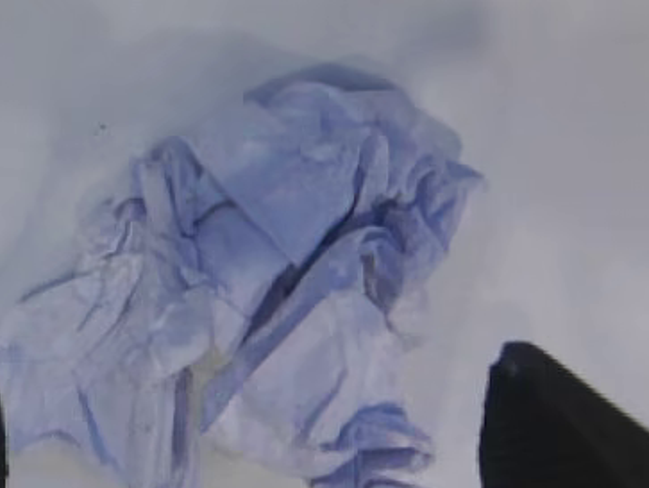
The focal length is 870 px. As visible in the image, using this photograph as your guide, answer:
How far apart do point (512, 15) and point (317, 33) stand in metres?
0.040

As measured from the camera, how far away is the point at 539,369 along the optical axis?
0.112 metres

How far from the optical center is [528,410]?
0.350ft

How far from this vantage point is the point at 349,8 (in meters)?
0.175

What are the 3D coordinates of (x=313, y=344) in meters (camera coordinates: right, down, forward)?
(-0.002, 0.017, 0.150)

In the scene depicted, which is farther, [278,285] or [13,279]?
[13,279]

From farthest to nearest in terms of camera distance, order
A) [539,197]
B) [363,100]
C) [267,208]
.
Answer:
[539,197]
[363,100]
[267,208]

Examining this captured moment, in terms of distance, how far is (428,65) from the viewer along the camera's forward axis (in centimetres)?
18.1

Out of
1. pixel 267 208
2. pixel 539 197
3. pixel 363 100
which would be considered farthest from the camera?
pixel 539 197

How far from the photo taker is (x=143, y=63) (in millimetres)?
171

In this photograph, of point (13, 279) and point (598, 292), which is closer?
point (13, 279)

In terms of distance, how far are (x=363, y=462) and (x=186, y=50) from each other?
0.085m

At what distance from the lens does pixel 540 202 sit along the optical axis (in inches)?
7.61

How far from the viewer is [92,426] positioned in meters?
0.171

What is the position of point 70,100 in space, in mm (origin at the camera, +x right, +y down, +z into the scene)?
(-51, -28, 170)

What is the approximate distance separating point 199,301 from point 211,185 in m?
0.021

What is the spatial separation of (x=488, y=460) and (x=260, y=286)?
4.9cm

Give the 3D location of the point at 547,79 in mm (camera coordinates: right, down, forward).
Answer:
(46, -34, 186)

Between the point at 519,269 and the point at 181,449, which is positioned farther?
the point at 519,269

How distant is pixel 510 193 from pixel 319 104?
0.053 metres

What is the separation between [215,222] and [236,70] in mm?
38

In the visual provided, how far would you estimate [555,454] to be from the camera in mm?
101

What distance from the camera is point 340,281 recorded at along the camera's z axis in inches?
5.85
